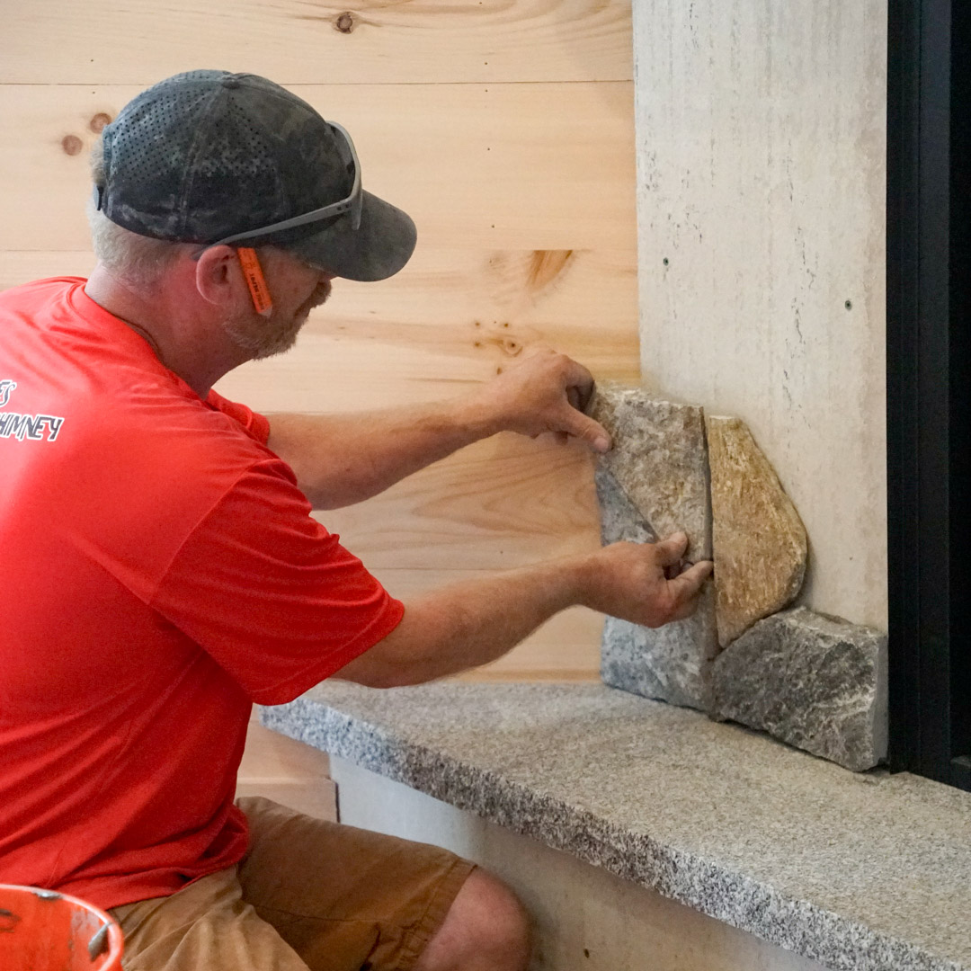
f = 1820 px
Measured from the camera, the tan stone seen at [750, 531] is 1.805 m away.
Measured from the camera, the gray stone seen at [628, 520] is 1.920 m away.
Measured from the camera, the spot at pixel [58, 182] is 1.967 m away.
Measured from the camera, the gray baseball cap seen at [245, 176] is 1.528 m away.
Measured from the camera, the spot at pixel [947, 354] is 1.628 m away.
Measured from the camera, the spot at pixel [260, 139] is 1.537 m away.
